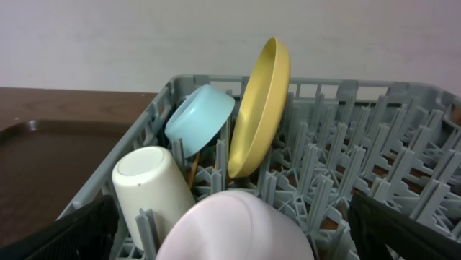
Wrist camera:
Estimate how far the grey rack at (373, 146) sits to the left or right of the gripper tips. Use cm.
20.6 to the right
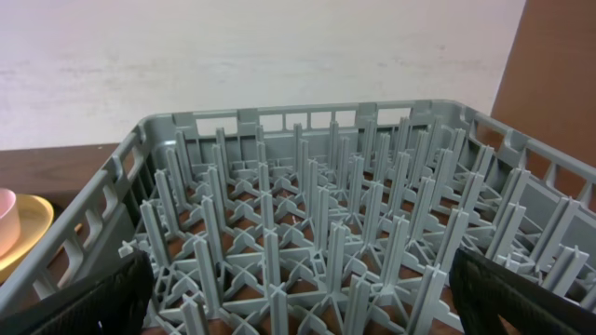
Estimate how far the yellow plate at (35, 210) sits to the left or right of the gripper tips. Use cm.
33.2 to the left
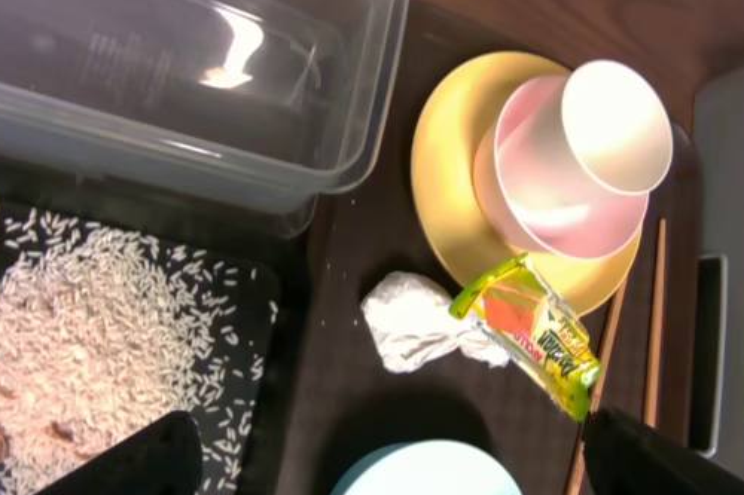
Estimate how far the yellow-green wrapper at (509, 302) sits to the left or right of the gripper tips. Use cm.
7.0 to the right
